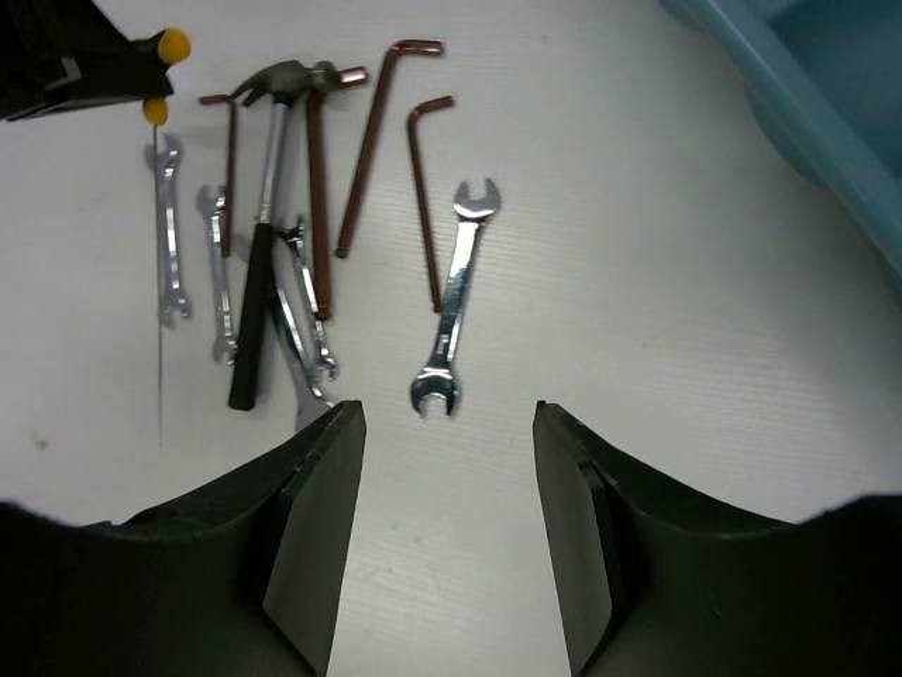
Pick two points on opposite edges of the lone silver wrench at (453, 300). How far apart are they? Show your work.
True span ≈ 12.8 cm
Endpoints: (433, 395), (476, 199)
Apparent span = √((476 − 433)² + (395 − 199)²) = 201 px
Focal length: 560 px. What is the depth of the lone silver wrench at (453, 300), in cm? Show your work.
Depth = focal length × true span ÷ apparent span = 560 × 12.8 ÷ 201 = 35.7 cm
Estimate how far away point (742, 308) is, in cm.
31.7
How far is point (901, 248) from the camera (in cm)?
22.2
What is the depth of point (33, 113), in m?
0.283
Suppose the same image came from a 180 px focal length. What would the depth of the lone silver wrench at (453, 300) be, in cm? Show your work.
Depth = focal length × true span ÷ apparent span = 180 × 12.8 ÷ 201 = 11.5 cm
